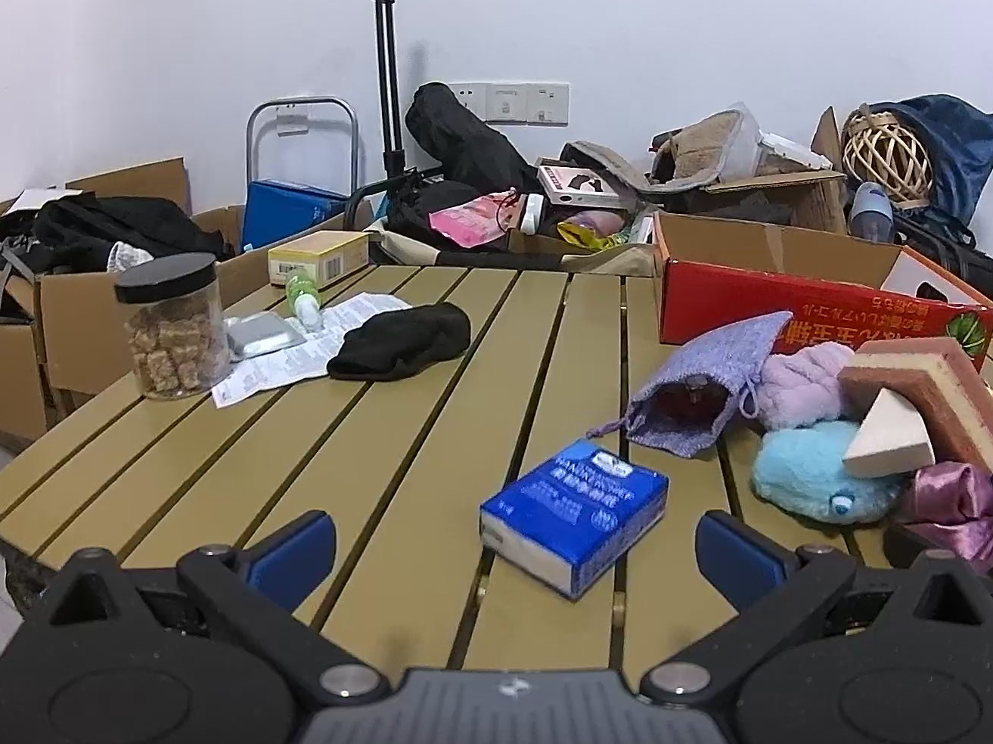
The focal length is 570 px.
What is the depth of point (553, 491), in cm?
24.8
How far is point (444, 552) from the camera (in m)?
0.25
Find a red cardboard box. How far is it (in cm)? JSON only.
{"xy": [808, 302], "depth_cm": 41.9}
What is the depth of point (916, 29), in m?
0.84
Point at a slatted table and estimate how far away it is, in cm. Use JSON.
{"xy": [399, 414], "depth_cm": 36.4}
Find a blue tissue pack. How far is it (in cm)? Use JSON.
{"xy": [575, 526], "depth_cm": 23.0}
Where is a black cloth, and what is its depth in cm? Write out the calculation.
Location: (399, 342)
Endpoints: (332, 357), (471, 331)
Apparent size = sqrt((471 - 332)^2 + (357 - 331)^2) = 141 px
Physical size: about 11.0 cm
Distance from the camera = focal length * physical size / apparent size = 570 * 11.0 / 141 = 44.5 cm
